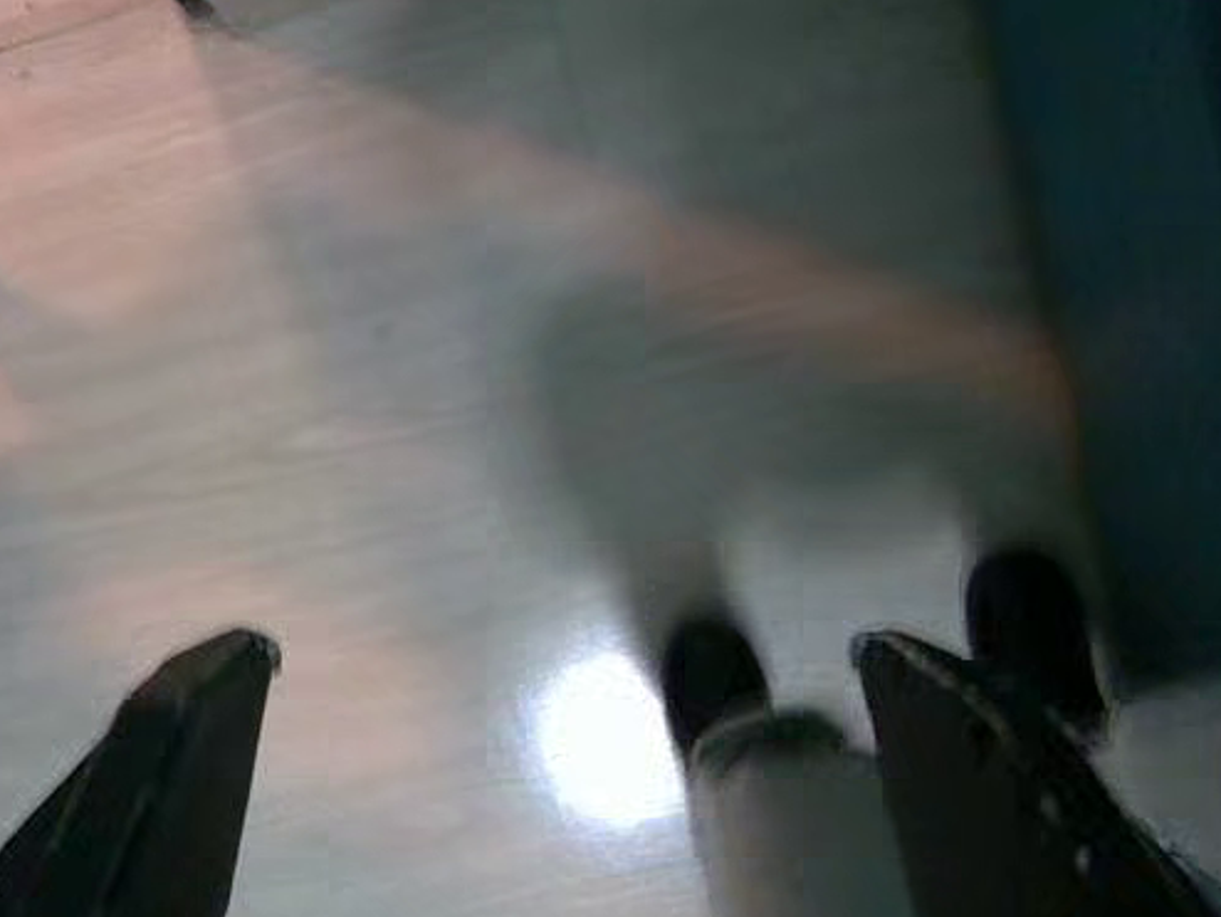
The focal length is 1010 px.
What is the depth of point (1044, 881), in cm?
7.4
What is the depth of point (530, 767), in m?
0.666
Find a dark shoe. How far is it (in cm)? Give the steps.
Location: (715, 676)
Endpoints: (665, 699), (756, 653)
Size in pixels = √((756 - 665)² + (699 - 653)²) = 102 px
Actual size ≈ 6.5 cm
Distance from the camera = focal length × actual size / size in pixels = 1010 × 6.5 / 102 = 64.4 cm
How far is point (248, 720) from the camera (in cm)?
10.3
